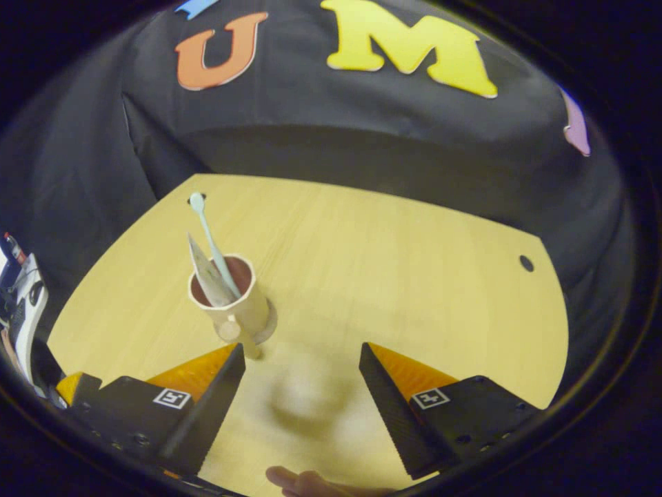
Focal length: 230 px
The spot at (249, 346) vs the spot at (318, 210): is the first one farther from the camera? (yes/no)
No
Depth estimate for the spot at (346, 318), please.
~0.297 meters
What depth would a depth sensor at the camera report for the spot at (303, 110)?
~0.385 meters
What's the camera-distance offset of the spot at (153, 190) beyond the spot at (138, 374)?
~0.432 meters
the camera and the spot at (212, 323) more than 0.1 meters apart? (yes/no)
Yes
Find the real distance, not the image one, between the spot at (153, 190) and the spot at (138, 374).
~0.760 meters
